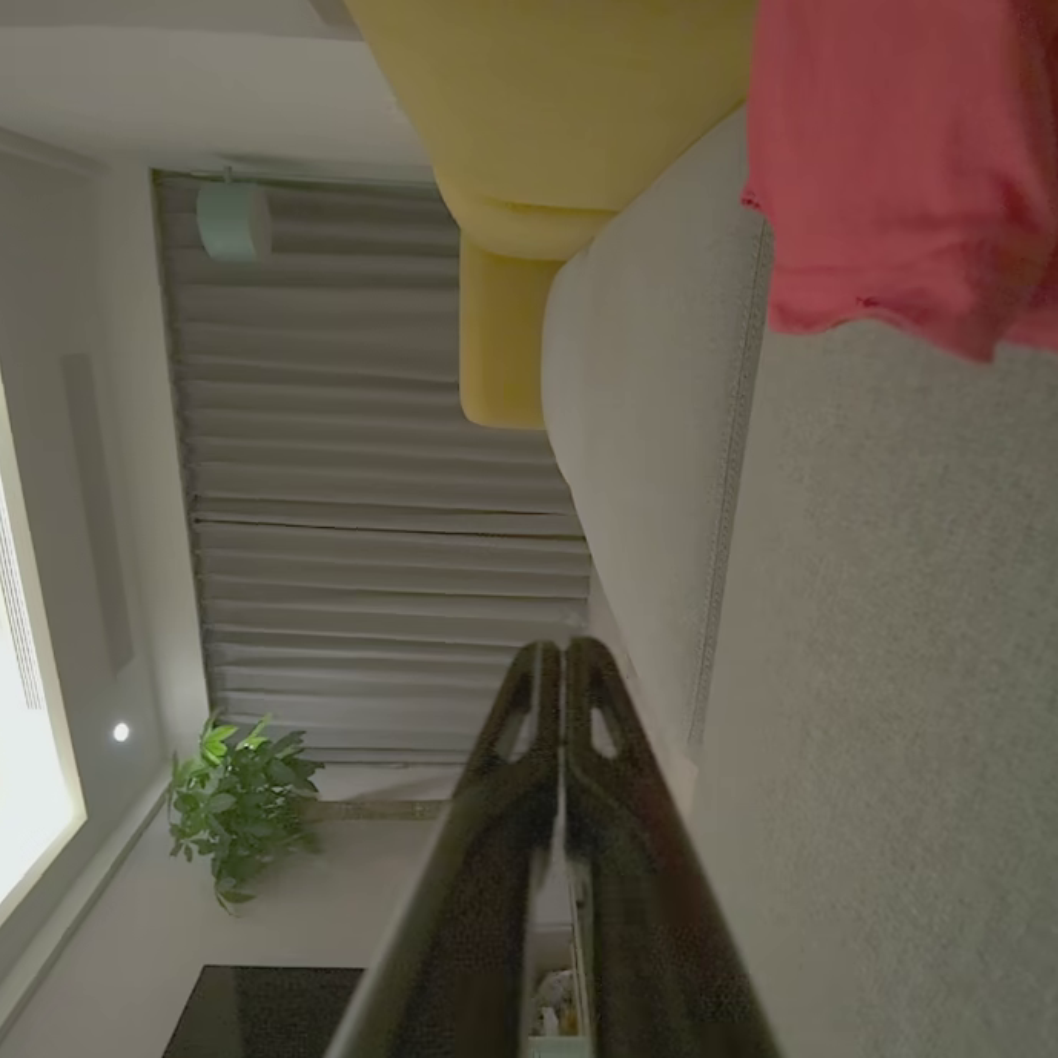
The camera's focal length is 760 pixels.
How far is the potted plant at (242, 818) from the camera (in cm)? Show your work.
True span: about 75.7 cm
Opposite edges: (238, 904), (248, 732)
Span in pixels = sqrt((248 - 238)^2 + (904 - 732)^2) = 172 px
Distance from the camera = focal length * true span / span in pixels = 760 * 75.7 / 172 = 334.5 cm
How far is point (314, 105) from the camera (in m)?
2.019
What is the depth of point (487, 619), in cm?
402.5
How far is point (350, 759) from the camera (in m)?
4.288
